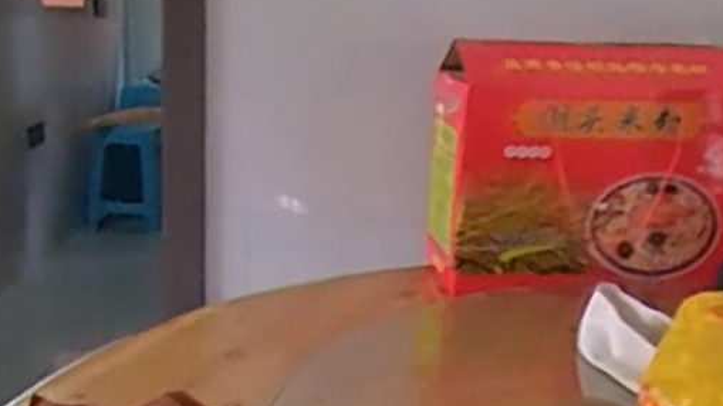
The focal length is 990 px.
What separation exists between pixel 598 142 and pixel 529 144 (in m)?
0.09

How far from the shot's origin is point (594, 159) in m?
1.26

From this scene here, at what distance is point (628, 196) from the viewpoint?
127.5 centimetres

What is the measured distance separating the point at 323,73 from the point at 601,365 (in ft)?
2.83

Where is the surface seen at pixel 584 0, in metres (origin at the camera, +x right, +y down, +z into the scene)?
(0.422, -0.383, 1.917)

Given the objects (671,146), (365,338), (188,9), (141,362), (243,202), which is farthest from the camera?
(243,202)

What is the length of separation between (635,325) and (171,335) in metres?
0.49

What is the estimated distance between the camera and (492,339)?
1.27m

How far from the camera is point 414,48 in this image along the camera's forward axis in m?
1.82

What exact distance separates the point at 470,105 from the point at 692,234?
34.2 cm

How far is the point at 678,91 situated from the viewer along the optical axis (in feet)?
4.17

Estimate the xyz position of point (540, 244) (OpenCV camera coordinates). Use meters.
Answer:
(0.229, 0.054, 1.283)

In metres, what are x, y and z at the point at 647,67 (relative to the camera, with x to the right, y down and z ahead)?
(0.367, -0.174, 1.303)

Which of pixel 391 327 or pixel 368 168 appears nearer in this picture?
pixel 391 327

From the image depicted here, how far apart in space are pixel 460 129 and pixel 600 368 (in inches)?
15.33

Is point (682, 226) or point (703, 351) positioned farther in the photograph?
point (682, 226)

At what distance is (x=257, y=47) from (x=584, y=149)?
0.56 meters

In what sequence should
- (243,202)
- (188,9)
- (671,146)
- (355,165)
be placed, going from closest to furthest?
(671,146) → (188,9) → (243,202) → (355,165)

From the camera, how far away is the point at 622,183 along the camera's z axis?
1.27m

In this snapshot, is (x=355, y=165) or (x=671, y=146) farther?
(x=355, y=165)

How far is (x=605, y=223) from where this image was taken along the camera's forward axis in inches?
50.54

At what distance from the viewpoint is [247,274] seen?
1.65 m

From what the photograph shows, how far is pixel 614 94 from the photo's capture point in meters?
1.26
